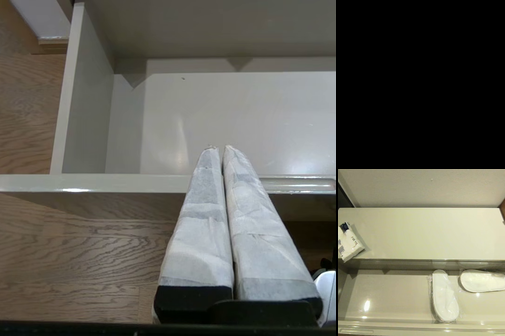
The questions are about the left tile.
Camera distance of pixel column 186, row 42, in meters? 0.536 meters
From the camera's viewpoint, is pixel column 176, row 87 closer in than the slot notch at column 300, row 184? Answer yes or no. no
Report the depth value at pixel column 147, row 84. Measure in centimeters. 58.4 centimeters
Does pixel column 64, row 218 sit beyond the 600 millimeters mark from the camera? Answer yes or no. yes
